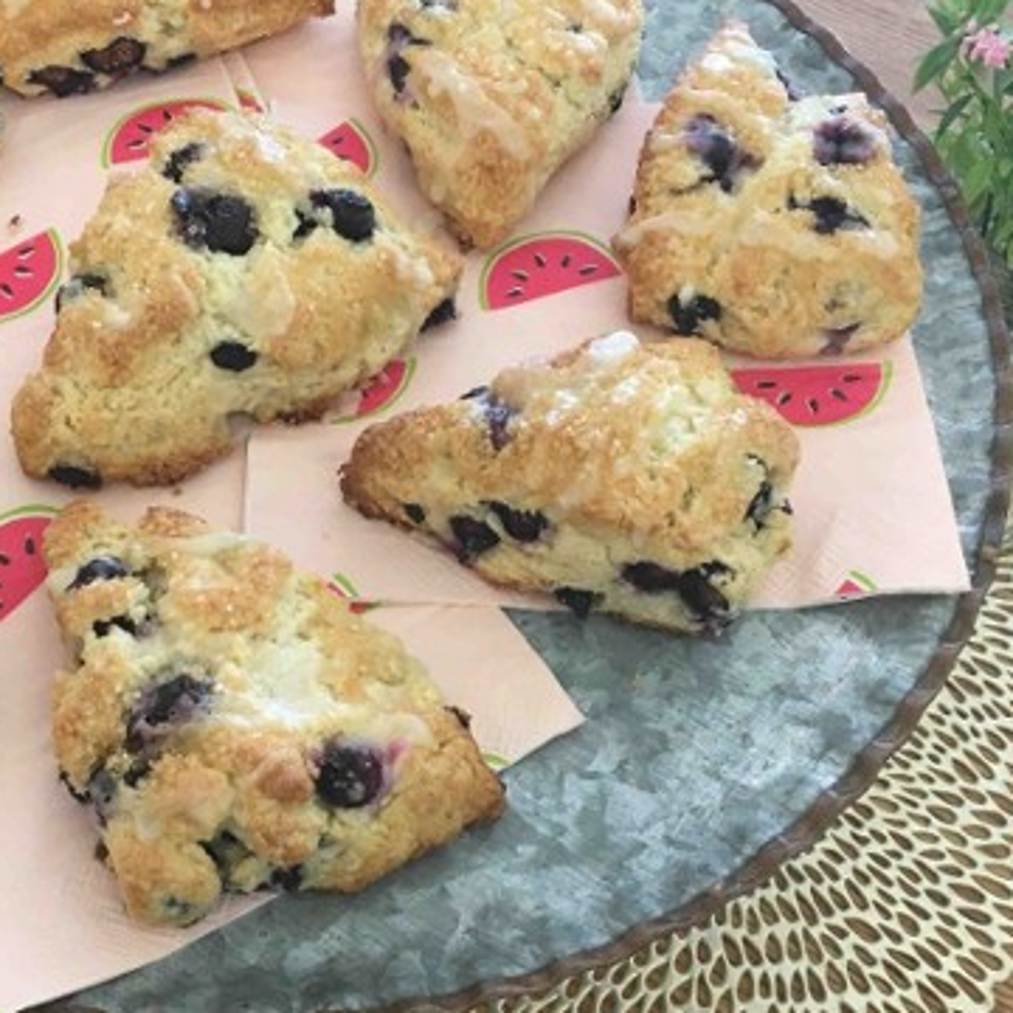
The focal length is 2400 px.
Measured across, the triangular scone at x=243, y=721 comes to 8 centimeters.
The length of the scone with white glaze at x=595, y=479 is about 10 centimeters.
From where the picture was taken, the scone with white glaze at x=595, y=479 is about 52 centimeters away.
